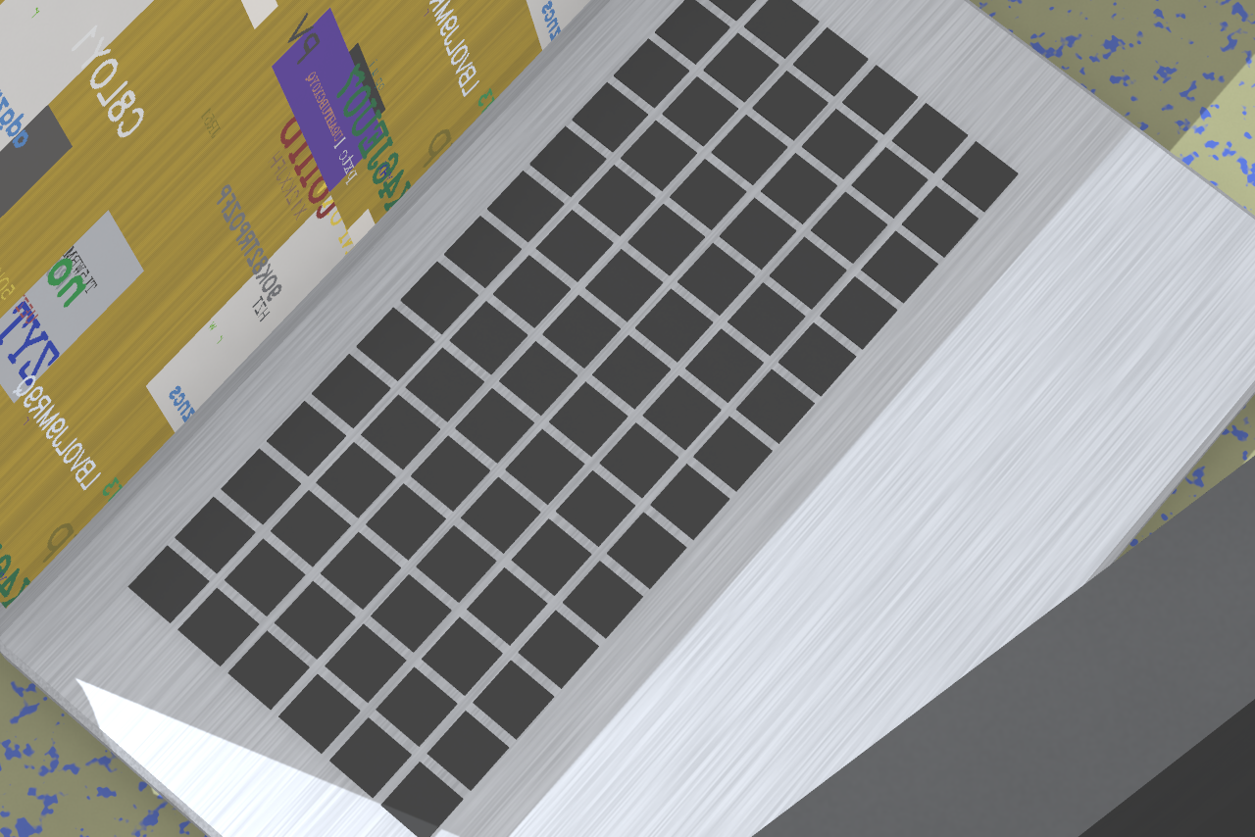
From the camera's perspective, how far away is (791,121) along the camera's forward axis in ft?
2.979

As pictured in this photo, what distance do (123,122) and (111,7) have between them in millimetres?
38

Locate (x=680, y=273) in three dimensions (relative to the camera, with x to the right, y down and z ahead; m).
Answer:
(0.016, -0.042, 0.892)

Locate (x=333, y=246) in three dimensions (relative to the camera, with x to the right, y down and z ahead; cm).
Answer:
(-8.4, -4.9, 87.6)

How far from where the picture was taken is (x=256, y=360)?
87.8cm

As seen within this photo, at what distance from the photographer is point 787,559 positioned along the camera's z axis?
865mm

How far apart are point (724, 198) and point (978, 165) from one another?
0.249 feet

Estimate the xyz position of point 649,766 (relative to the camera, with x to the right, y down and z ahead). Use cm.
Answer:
(0.6, 9.6, 84.4)

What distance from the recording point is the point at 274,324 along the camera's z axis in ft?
2.866

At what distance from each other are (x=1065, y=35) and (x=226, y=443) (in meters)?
0.283

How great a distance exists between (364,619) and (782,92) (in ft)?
0.663

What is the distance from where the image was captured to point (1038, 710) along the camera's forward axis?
1.034 ft

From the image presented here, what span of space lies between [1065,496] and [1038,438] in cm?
1.9

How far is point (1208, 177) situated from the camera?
919mm

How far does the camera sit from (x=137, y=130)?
2.539 feet

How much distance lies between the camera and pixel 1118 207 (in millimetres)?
902

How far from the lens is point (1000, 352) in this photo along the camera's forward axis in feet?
2.908

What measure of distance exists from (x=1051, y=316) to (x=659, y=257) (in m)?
0.115

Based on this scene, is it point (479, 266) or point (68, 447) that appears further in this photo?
point (479, 266)
